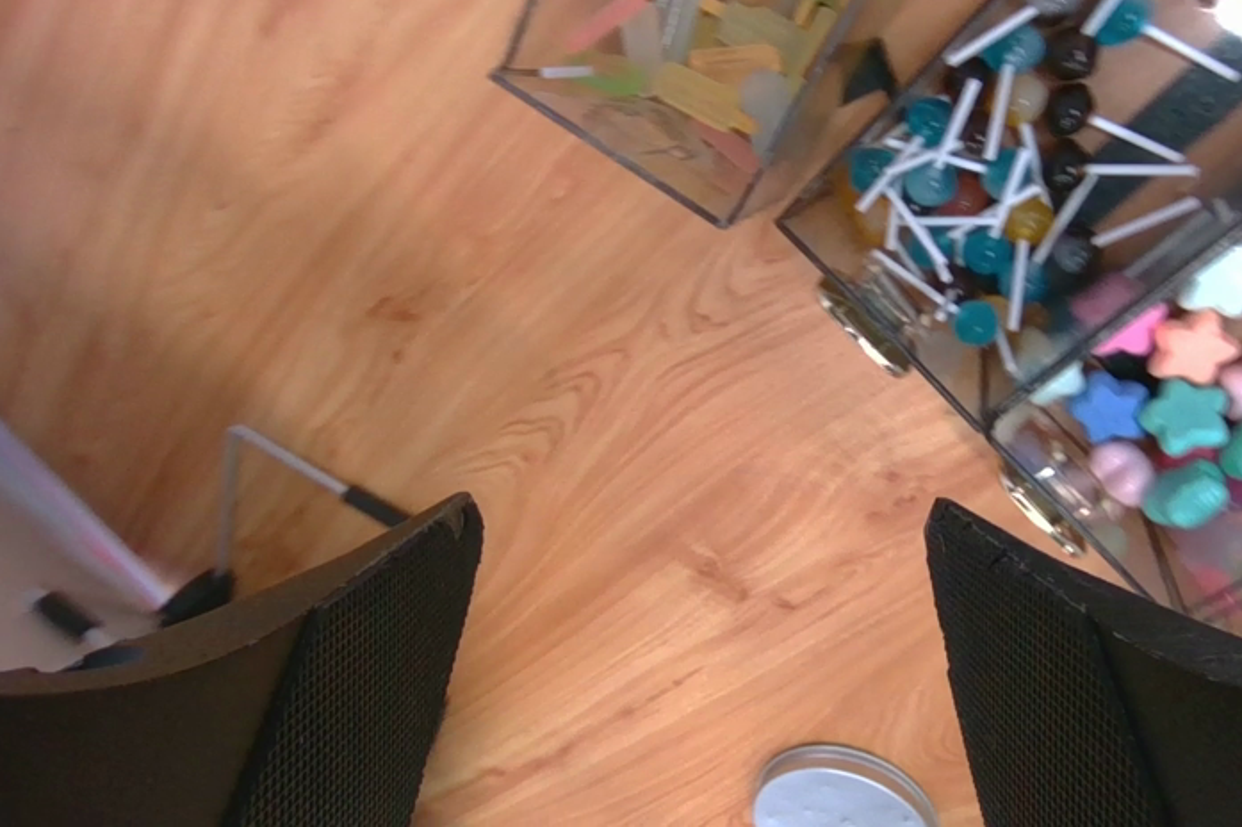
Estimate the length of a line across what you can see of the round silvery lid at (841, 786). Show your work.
True size ~ 7.1 cm
Opposite edges: (759, 786), (916, 786)
Size in pixels = 916 - 759 = 157 px
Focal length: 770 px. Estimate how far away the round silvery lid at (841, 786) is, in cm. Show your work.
Depth = focal length * true size / size in pixels = 770 * 7.1 / 157 = 34.8 cm
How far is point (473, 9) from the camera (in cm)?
27.3
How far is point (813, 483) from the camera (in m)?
0.303
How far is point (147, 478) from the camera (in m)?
0.436
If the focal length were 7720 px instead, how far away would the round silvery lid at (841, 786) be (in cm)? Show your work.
Depth = focal length * true size / size in pixels = 7720 * 7.1 / 157 = 349.1 cm
